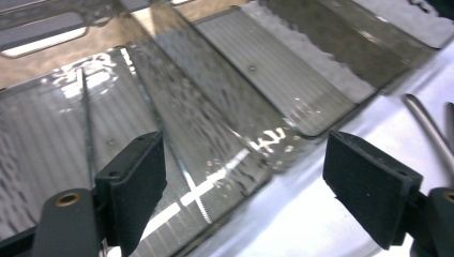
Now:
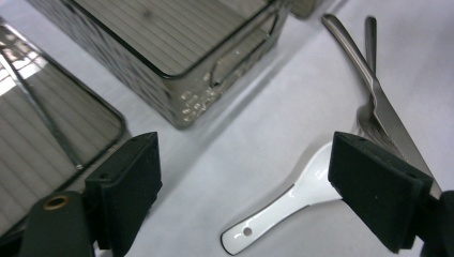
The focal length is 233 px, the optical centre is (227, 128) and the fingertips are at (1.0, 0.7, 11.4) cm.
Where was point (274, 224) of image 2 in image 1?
out of view
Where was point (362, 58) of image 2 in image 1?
[444, 140]
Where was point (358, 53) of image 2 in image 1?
[439, 134]
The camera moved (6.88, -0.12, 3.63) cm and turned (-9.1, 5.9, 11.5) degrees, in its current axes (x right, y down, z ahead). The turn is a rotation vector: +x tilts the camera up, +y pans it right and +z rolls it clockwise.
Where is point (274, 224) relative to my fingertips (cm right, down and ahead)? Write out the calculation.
Match in image 1: out of view, so can't triangulate
Depth ≈ 16.7 cm
Right of the camera = (x − centre x) × depth / focal length = (274 − 227) × 16.7 / 233 = 3.4 cm
Down from the camera = (y − centre y) × depth / focal length = (224 − 128) × 16.7 / 233 = 6.9 cm
Offset = (right, down, depth) − fingertips = (3.4, 6.9, 16.7) − (1.0, 0.7, 11.4) = (2.4, 6.2, 5.3) cm
Is that point where the fingertips would close? no
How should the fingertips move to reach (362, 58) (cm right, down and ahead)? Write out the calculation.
Match in image 1: (444, 140)
Lens distortion: small
With the camera's turn undone = (444, 140) rotated by (9.1, -5.9, -11.5) degrees = (401, 65)
Shift in x = 401 − 362 = 39 px
Pixels from centre = 401 − 227 = 174 px
Depth = (focal length × move right − pixels from centre × move ahead) / shift = (233 × 6.88 − 174 × 3.63) / 39 = (1603.04 − 631.62) / 39 = 971.42 / 39 = 24.9 cm
Right of the camera ≈ 14.6 cm
Down from the camera ≈ -7.6 cm
Offset = (right, down, depth) − fingertips = (14.6, -7.6, 24.9) − (1.0, 0.7, 11.4) = (13.6, -8.3, 13.5) cm
Is that point where the fingertips would close? no
